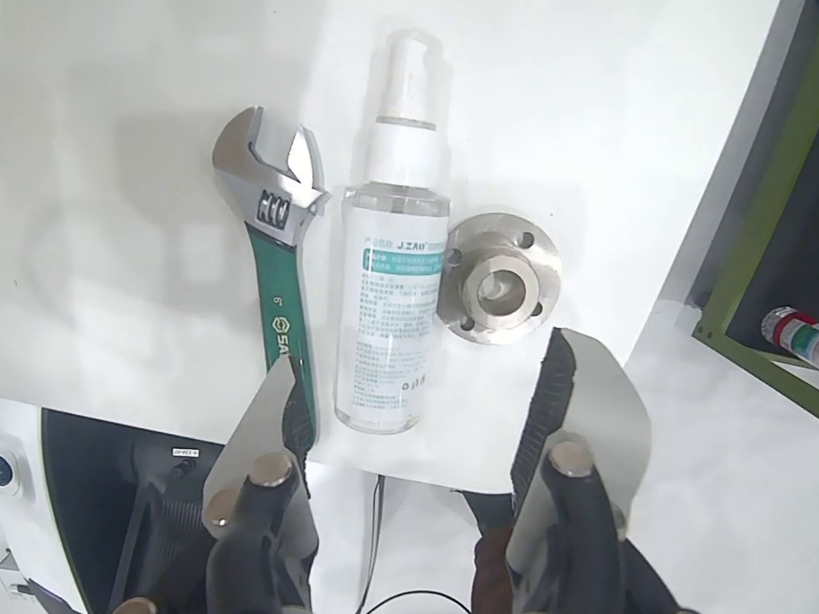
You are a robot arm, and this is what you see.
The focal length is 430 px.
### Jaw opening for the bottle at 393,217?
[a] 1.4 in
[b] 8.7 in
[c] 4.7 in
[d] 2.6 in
a

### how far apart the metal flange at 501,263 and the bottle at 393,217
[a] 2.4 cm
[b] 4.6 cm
b

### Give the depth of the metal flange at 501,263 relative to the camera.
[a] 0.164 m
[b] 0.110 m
a

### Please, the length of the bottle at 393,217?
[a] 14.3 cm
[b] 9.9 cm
a

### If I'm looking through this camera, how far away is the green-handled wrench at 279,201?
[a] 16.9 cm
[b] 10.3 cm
a

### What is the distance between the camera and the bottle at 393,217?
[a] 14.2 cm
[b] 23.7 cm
a

